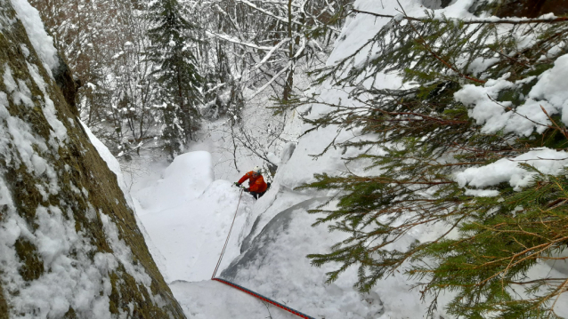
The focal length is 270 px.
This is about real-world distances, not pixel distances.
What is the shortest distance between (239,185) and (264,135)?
9.42 m

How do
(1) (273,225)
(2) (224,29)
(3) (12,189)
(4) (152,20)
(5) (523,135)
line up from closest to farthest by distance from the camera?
(3) (12,189)
(5) (523,135)
(1) (273,225)
(4) (152,20)
(2) (224,29)

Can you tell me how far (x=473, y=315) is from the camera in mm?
1168

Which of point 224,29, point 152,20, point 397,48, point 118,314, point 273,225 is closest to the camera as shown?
point 118,314

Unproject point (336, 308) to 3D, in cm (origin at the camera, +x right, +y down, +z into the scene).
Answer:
(56, 158, 289)

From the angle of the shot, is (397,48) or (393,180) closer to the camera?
(393,180)

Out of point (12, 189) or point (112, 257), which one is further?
point (112, 257)

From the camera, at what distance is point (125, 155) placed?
1727cm

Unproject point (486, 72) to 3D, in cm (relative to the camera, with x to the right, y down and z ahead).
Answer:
(157, -68, 213)

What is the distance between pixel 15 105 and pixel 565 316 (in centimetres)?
323

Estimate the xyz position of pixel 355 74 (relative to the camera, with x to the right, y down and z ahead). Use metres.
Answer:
(0.77, -0.92, 2.95)

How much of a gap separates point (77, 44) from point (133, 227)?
12428mm

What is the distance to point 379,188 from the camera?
6.89ft

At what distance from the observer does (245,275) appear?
3619 millimetres

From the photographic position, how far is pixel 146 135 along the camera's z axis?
19766 mm

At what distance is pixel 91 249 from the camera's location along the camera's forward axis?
1334 mm

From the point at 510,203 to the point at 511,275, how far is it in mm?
333

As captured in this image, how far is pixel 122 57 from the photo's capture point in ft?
52.6

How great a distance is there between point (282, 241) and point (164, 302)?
2055 mm

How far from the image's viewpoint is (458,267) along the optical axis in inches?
45.4

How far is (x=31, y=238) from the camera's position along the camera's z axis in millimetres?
1063

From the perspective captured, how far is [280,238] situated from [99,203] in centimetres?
259

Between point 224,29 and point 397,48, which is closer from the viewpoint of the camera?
point 397,48
